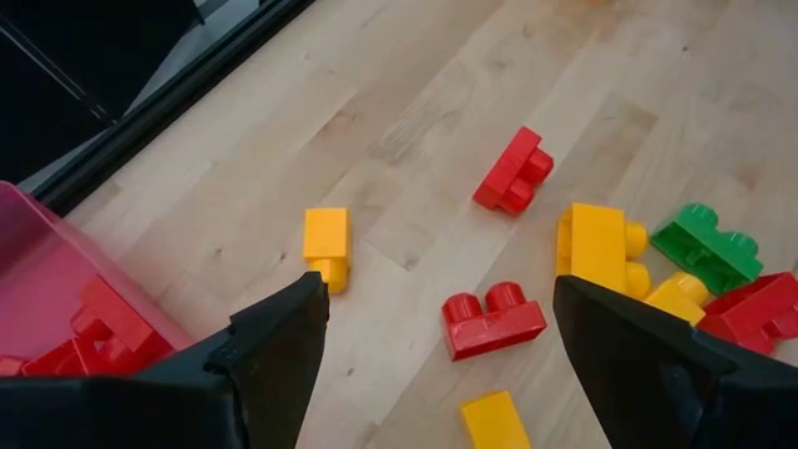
Q1. Where does the red brick at (494, 318) lie vertically with respect to the gripper's line of approach, according to the wrist camera? No need to be exact.
A1. Shift 9 cm down to line up.

Q2. The red brick at (494, 318): left or right of the hand?
A2. My answer: right.

Q3. Horizontally speaking, is the small yellow brick at (327, 243) right of the tool tip?
A3. no

Q4. If the hand keeps moving straight where it points, how far until the fingertips are level with the red brick at (494, 318)? No need to be exact.
A4. 14 cm in the pointing direction.

Q5. Please say whether the red tray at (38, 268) lies to the right of the robot's hand.
A5. no

Q6. I need the approach-axis distance from the fingertips to the small yellow brick at (327, 243). No need to be exact.
A6. About 17 cm.

